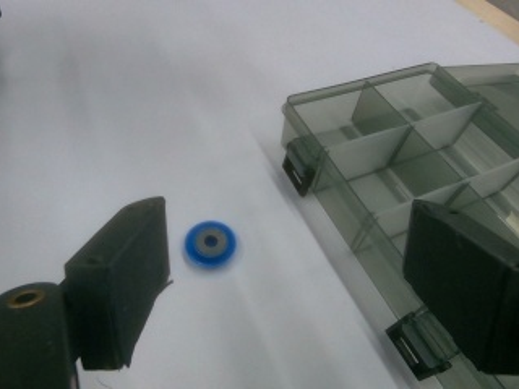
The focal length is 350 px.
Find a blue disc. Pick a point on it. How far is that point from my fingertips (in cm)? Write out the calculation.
Where the fingertips would meet: pixel (281, 215), depth ≈ 11.2 cm
Blue disc: pixel (210, 239), depth ≈ 20.1 cm
Forward = object depth − fingertip depth = 20.1 − 11.2 = 8.9 cm
Right of the fingertips ≈ -3.4 cm
Down from the fingertips ≈ 1.9 cm
Total distance = √(forward² + right² + down²) = √(8.9² + (-3.4)² + 1.9²) = 9.7 cm
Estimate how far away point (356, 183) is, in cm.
24.0
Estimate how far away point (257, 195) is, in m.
0.229
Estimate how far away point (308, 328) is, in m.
0.182
